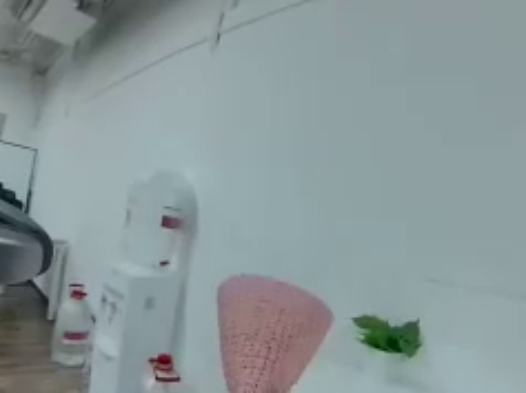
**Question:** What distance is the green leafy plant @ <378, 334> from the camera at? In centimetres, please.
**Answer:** About 88.7cm

